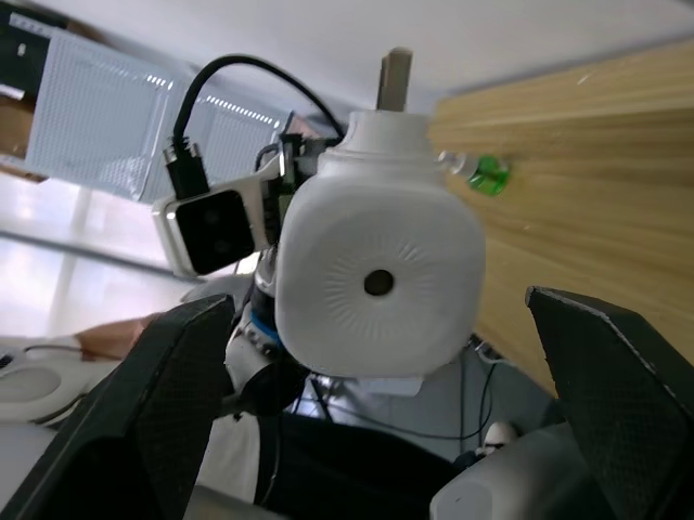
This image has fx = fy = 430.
Question: How far are pixel (185, 264) and the mosquito repellent heater at pixel (378, 280) from each other (mm)? Leave out the unit.
Answer: 145

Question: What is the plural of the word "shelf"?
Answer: Shelves

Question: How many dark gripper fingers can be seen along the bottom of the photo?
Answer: Two

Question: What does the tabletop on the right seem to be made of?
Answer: Wood

Question: what depth is pixel (185, 264) at
I need it in mm. Leave out the unit.
Answer: 222

Question: Depth check: is pixel (166, 369) in front of the mosquito repellent heater at pixel (378, 280) from the camera's point of view?
Answer: Yes

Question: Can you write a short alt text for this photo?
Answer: A white plug-in device hangs between two dark gripper fingers, beside a table with a small bottle on it.

